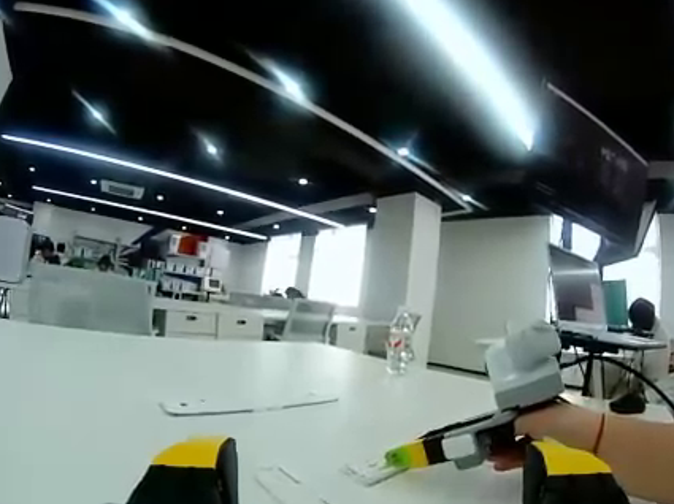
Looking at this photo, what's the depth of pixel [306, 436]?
0.365 meters
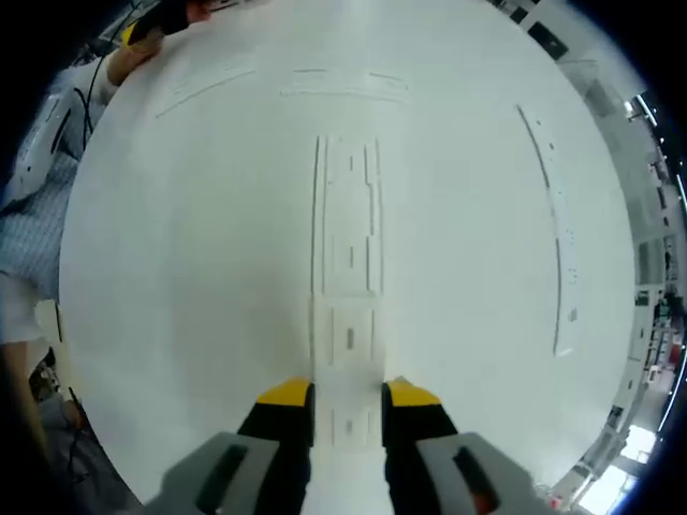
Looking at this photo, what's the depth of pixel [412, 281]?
0.131 meters
